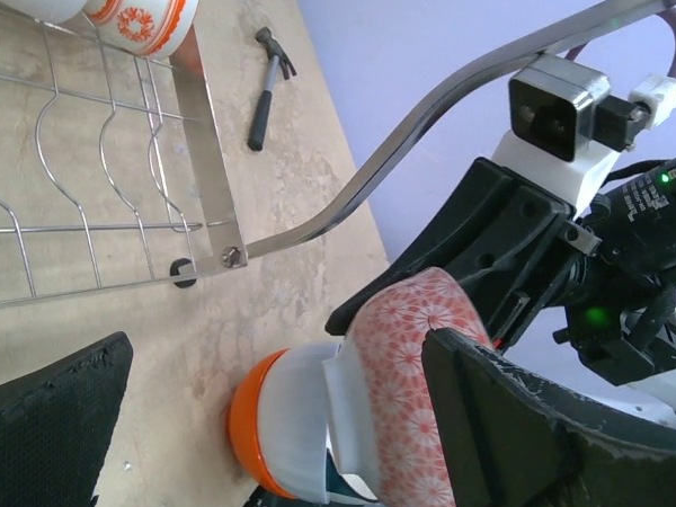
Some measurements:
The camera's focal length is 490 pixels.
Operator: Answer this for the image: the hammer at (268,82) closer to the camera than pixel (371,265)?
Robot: Yes.
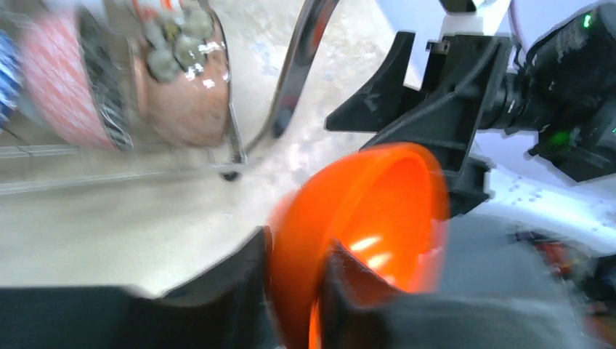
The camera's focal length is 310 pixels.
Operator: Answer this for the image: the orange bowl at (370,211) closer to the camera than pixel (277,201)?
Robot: Yes.
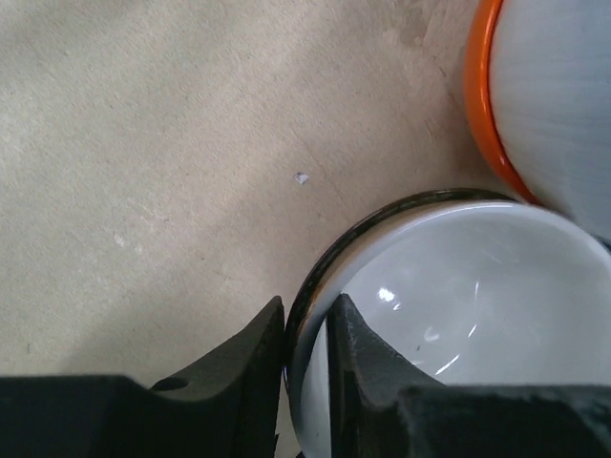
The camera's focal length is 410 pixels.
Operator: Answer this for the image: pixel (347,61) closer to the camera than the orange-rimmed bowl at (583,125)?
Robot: No.
